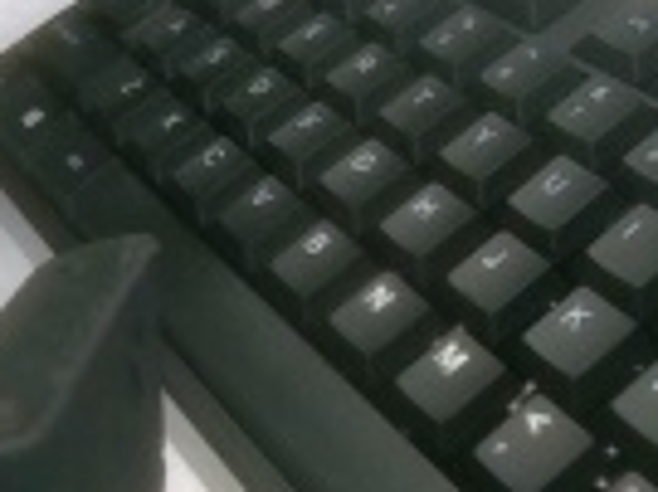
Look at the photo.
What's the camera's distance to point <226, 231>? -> The camera depth at point <226, 231> is 20.6 centimetres.
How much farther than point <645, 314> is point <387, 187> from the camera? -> The distance from the camera to point <387, 187> minus the distance to point <645, 314> comes out to 3.2 centimetres.
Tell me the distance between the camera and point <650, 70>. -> Measured from the camera, point <650, 70> is 20.3 centimetres away.
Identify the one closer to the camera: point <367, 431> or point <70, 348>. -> Of the two, point <367, 431> and point <70, 348>, the one nearest the camera is point <70, 348>.
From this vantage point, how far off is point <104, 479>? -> In this image, the depth of point <104, 479> is roughly 8.2 centimetres.
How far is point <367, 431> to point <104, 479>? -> As the crow flies, point <367, 431> to point <104, 479> is 9.1 centimetres.
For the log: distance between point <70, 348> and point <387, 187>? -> Straight-line distance, point <70, 348> to point <387, 187>: 12.6 centimetres.
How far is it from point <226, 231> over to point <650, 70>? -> The Euclidean distance from point <226, 231> to point <650, 70> measures 8.8 centimetres.
